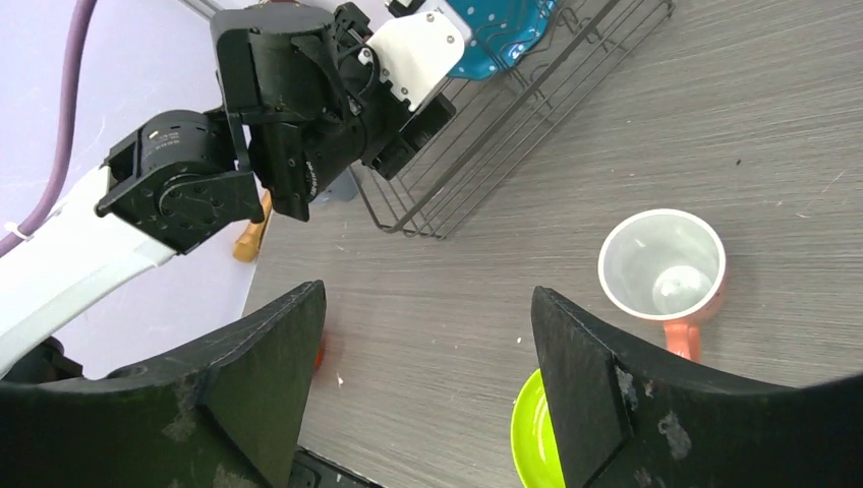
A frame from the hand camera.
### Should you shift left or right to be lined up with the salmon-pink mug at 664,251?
Right

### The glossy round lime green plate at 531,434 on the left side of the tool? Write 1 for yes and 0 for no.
0

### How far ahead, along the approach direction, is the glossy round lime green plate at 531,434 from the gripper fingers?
Approx. 4.4 cm

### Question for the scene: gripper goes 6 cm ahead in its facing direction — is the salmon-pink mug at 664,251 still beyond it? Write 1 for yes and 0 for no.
1

